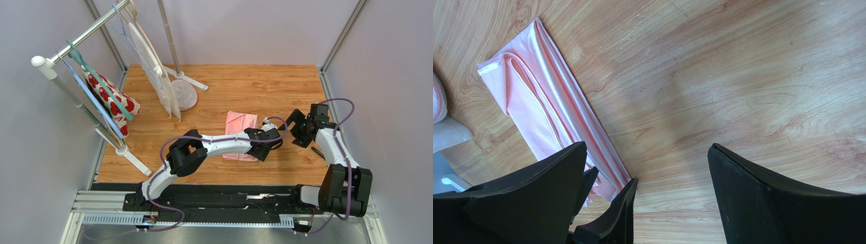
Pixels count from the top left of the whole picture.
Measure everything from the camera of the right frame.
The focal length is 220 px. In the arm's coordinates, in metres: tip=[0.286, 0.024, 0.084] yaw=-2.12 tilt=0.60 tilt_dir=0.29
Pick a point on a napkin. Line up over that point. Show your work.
Napkin: pixel (550, 117)
Going straight down, the gripper lands at: (681, 107)
Gap right in the picture ≈ -0.197 m
Gap up in the picture ≈ -0.056 m
Picture right, in the arm's axes = (cos(yaw), sin(yaw)) = (cos(-2.12), sin(-2.12)) = (-0.522, -0.853)
Picture up, in the arm's axes = (-sin(yaw), cos(yaw)) = (0.853, -0.522)
Move = gap right · picture right + gap up · picture up = -0.197 · (-0.522, -0.853) + (-0.056) · (0.853, -0.522) = (0.055, 0.197) m
New position = tip + move = (0.286, 0.024) + (0.055, 0.197) = (0.341, 0.221) m
Distance to move = √(0.055² + 0.197²) = 0.205 m
Lined up before the move (within 0.02 m)? 0.205 ≥ 0.02, so no
